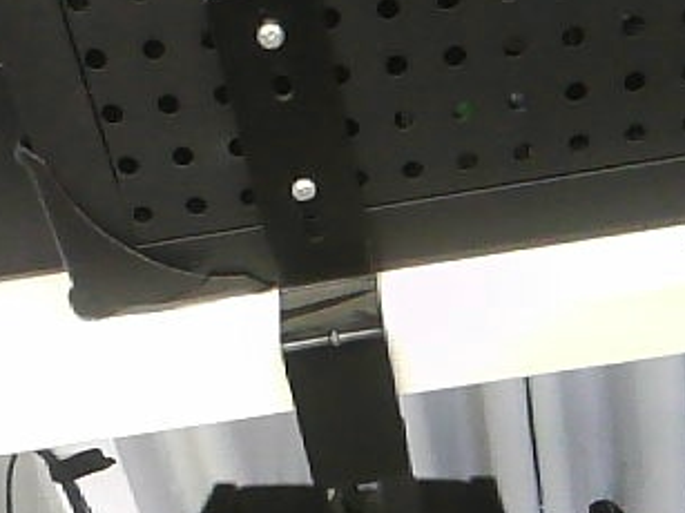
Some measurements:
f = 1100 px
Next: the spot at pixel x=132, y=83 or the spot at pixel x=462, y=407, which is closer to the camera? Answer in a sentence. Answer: The spot at pixel x=132, y=83 is closer to the camera.
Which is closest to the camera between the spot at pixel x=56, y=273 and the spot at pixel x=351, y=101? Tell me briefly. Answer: The spot at pixel x=351, y=101.
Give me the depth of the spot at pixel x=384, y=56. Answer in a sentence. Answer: It's roughly 30.7 cm from the lens.
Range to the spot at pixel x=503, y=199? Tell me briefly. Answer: Estimated at 33.1 cm.
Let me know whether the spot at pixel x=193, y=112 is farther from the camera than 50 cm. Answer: no
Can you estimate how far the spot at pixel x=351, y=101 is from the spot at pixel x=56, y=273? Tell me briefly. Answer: Straight line: 12.8 cm.
